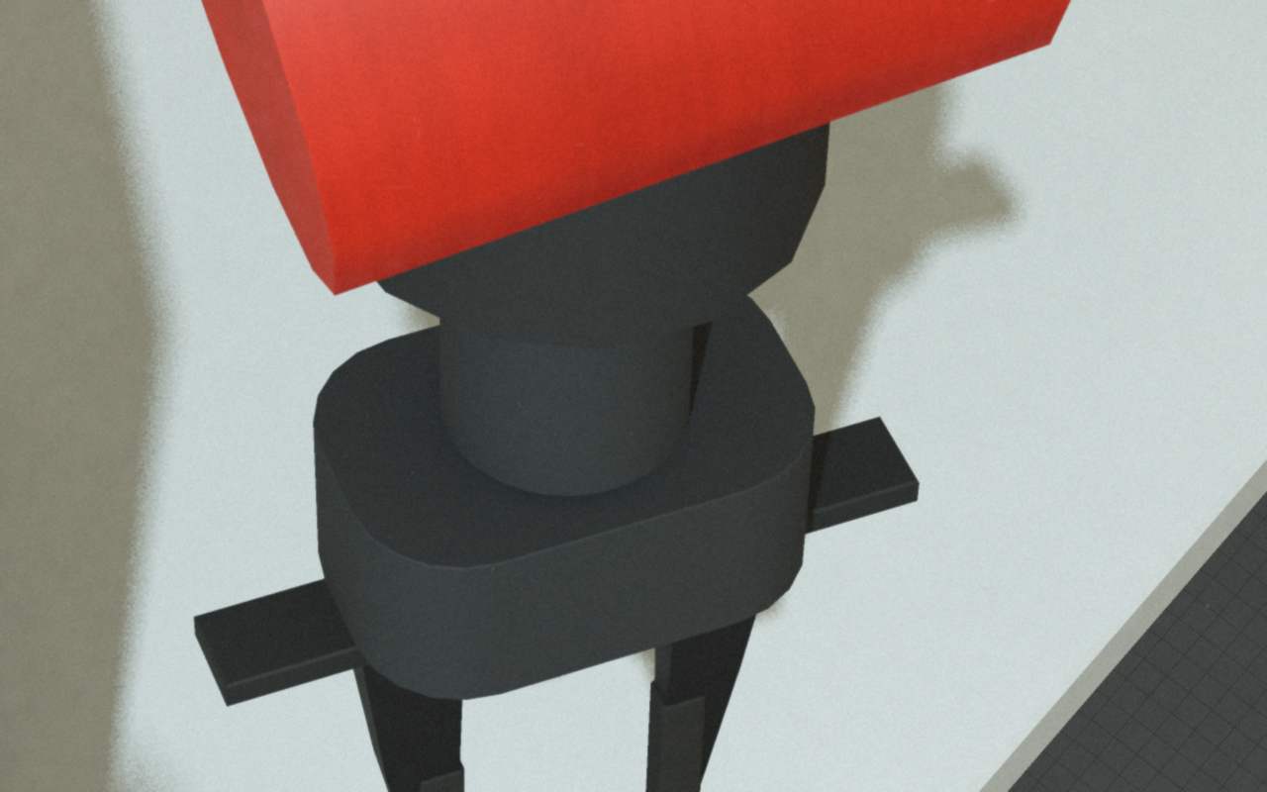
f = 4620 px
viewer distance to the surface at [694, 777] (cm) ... 87.6
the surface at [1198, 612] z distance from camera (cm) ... 197.2
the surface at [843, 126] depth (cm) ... 109.2
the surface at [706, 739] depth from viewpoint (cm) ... 87.0
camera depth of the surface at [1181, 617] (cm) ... 197.1
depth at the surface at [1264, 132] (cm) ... 108.9
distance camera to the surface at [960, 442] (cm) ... 105.7
